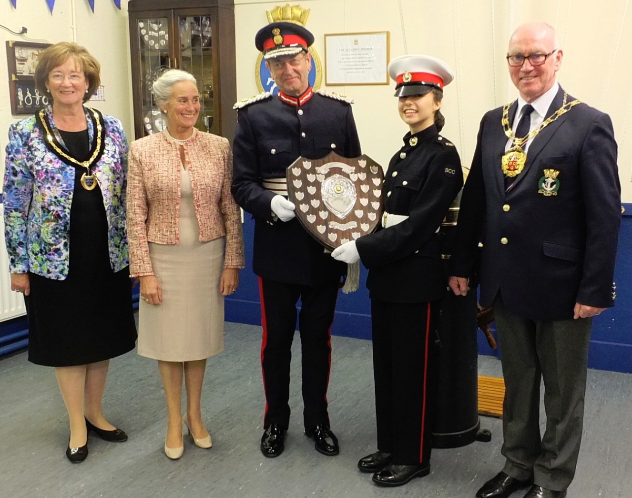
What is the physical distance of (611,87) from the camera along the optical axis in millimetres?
3635

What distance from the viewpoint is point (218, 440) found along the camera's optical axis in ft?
9.74

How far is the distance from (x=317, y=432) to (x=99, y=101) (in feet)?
9.03

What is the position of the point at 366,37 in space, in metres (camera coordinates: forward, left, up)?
(4.16, -0.29, 1.21)

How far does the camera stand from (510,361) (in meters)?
2.41

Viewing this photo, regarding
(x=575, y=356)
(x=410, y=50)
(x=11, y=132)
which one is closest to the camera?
(x=575, y=356)

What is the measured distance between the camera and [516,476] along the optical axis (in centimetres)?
248

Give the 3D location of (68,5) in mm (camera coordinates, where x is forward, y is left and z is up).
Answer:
(4373, 1477, 1453)

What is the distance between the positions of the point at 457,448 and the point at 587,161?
1.33 meters

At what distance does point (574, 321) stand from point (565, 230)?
292 millimetres

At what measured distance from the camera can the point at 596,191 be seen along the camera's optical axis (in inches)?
82.3

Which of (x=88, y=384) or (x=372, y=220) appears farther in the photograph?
(x=88, y=384)

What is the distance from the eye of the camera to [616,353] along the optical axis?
3.79 meters

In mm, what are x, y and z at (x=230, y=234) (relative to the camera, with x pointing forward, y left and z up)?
(2796, 329, 54)

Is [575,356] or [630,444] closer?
[575,356]

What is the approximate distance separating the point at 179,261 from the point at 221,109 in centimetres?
196

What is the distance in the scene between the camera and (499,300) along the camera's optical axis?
2.36 m

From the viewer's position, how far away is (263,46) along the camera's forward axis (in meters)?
2.66

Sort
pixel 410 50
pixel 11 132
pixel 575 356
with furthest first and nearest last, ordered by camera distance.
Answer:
1. pixel 410 50
2. pixel 11 132
3. pixel 575 356

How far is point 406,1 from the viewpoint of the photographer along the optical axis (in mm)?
4036

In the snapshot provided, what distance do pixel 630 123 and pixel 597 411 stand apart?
4.80ft

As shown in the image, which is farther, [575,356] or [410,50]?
[410,50]

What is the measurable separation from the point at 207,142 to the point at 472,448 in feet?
5.23
